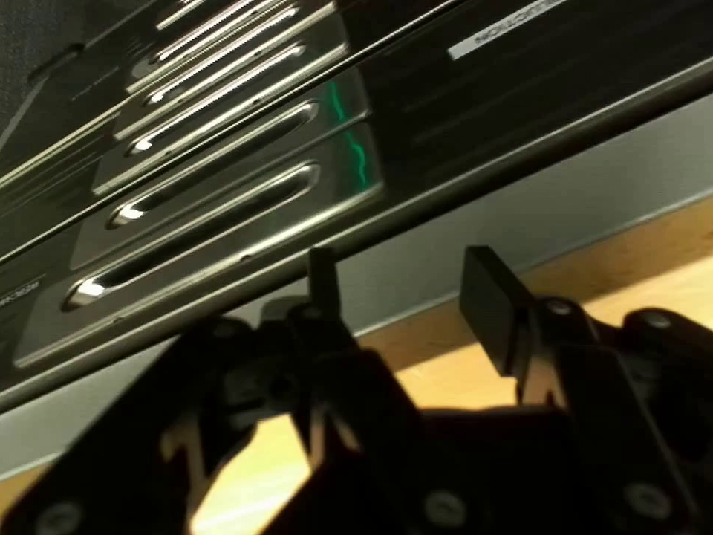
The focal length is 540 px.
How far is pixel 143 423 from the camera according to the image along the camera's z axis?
0.300 feet

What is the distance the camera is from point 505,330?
13.5 cm

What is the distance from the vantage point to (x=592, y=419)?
0.086 meters

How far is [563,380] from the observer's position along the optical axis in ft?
0.316

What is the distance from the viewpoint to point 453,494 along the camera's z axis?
2.80 inches

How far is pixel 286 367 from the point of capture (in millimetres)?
117

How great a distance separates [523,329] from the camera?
13.1 cm

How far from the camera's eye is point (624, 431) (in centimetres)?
8.4
